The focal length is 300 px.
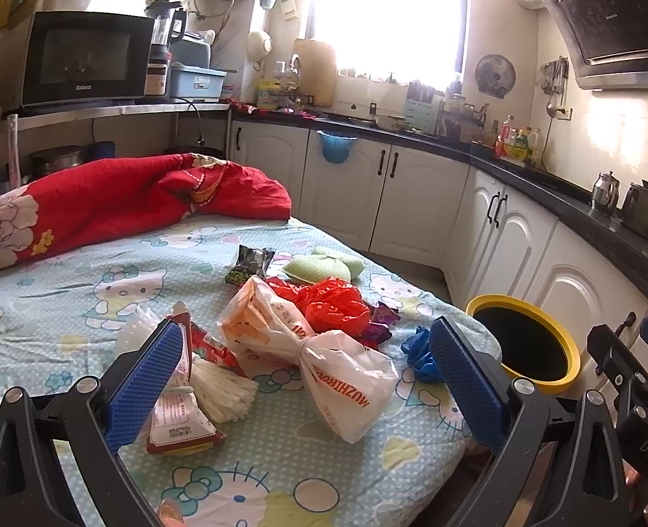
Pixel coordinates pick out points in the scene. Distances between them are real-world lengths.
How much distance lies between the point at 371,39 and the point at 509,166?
1.360 meters

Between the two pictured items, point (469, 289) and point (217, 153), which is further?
point (217, 153)

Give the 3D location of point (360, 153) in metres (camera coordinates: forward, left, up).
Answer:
(1.396, -0.185, 0.534)

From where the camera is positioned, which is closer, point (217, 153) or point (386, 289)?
point (386, 289)

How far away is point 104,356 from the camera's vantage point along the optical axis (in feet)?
0.744

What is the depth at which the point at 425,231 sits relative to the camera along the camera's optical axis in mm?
1519

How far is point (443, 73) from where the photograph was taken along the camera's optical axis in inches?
64.02

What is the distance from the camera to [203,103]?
122.4cm

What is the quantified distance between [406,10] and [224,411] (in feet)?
7.667

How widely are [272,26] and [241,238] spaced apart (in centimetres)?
192.7

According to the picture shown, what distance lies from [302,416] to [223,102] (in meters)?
1.555

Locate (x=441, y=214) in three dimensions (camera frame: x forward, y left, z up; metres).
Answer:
(1.458, -0.608, 0.241)

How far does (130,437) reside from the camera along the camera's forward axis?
0.062 meters

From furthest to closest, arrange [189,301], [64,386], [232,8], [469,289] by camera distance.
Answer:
1. [232,8]
2. [469,289]
3. [189,301]
4. [64,386]

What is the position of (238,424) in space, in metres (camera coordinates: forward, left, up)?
(0.213, 0.067, -0.133)

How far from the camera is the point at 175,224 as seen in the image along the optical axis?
501mm

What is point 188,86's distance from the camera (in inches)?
41.42

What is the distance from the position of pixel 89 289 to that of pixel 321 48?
6.488ft

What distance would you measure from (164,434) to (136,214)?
1.310 feet

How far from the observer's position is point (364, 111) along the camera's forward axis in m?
1.782

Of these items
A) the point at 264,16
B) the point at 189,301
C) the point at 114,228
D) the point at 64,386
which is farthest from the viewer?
the point at 264,16

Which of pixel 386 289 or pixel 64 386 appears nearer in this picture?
pixel 64 386

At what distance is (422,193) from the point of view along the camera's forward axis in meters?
1.429
